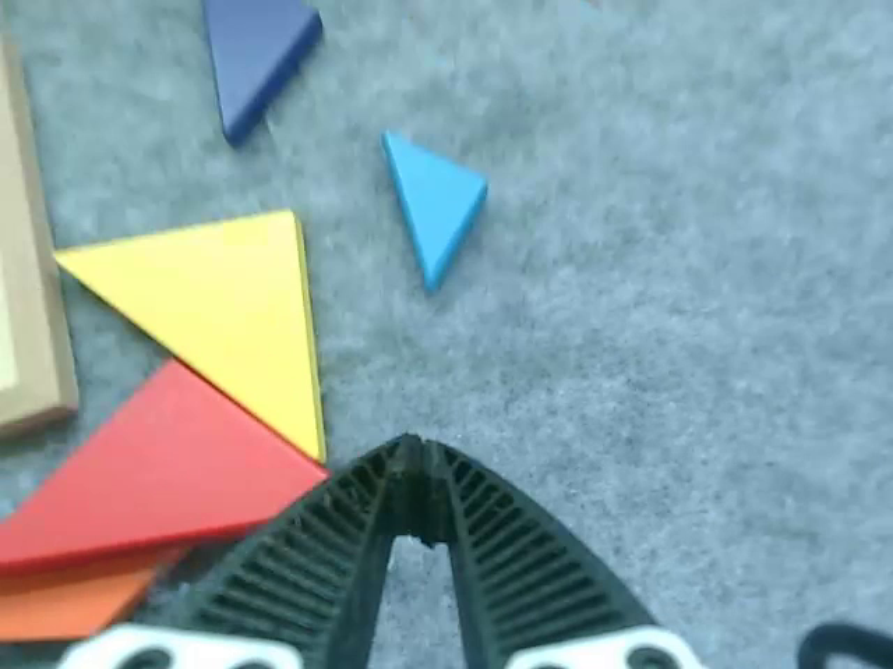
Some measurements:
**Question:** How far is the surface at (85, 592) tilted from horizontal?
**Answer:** 6 degrees

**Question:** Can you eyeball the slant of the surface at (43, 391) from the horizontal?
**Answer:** 1 degree

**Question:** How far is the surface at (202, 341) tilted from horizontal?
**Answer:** 1 degree

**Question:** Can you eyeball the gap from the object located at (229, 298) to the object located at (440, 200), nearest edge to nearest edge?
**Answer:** 28 mm

